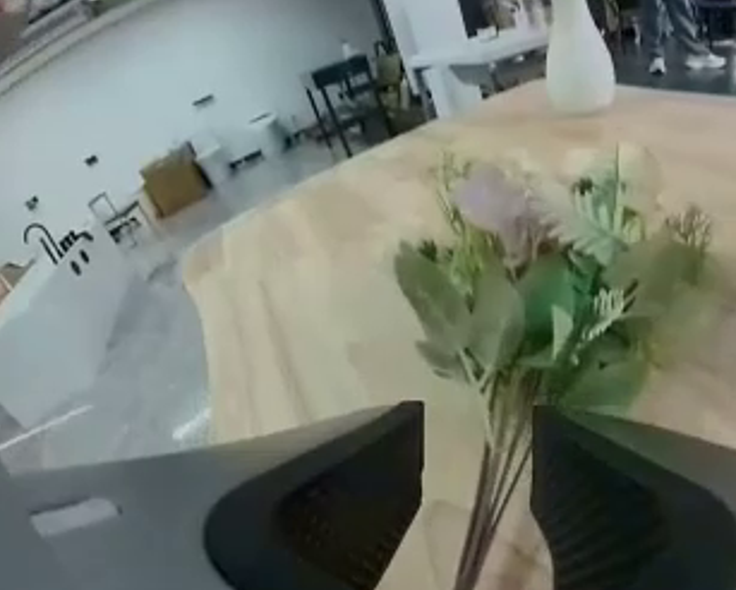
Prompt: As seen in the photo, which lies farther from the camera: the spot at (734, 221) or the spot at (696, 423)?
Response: The spot at (734, 221)

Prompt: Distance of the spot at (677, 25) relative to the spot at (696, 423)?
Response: 2.73 metres

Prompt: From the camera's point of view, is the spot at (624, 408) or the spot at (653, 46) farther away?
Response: The spot at (653, 46)

